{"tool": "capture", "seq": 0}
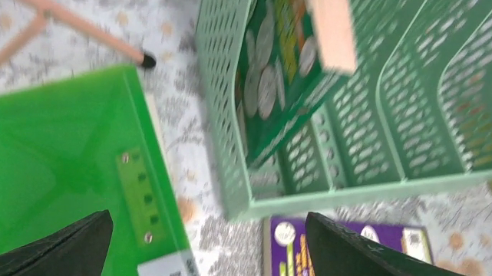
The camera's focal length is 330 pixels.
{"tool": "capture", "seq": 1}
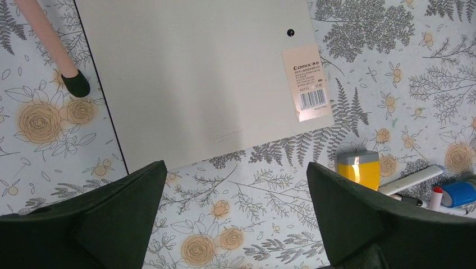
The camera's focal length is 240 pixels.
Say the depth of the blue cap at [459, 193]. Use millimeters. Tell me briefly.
Estimated at 293 millimetres.

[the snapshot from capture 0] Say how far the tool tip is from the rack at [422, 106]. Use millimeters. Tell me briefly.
360 millimetres, roughly.

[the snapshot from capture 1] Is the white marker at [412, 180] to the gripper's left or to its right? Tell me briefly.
Confirmed: right.

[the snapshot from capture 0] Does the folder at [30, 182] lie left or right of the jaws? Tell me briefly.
Left for the folder at [30, 182].

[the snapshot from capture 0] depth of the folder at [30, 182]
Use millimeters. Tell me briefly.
I'd estimate 335 millimetres.

